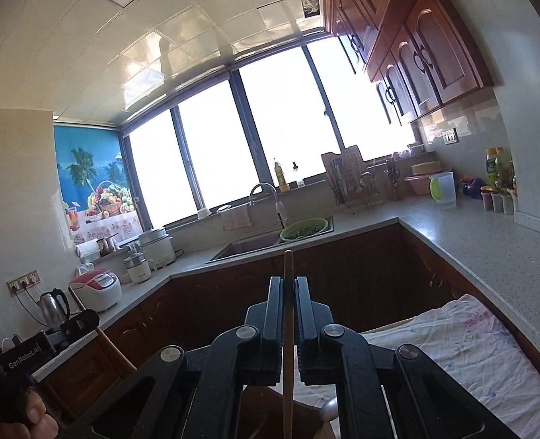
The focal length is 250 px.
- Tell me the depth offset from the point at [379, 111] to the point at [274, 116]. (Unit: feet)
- 0.9 feet
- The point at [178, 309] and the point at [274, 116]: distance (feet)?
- 5.4 feet
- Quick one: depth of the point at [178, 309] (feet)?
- 4.8 feet
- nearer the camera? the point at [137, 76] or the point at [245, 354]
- The point at [245, 354]
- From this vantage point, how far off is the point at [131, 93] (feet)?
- 5.6 feet
